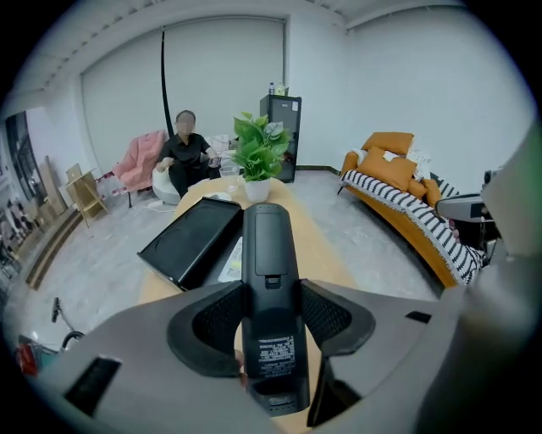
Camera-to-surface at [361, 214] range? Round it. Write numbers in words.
one hundred twenty-three centimetres
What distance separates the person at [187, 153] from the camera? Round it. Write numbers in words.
one hundred three centimetres
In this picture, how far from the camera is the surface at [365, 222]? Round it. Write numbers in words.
one hundred thirteen centimetres
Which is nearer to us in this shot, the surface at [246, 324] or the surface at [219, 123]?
the surface at [246, 324]
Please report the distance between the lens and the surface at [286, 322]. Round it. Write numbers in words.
eight centimetres
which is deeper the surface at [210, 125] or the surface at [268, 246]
the surface at [210, 125]
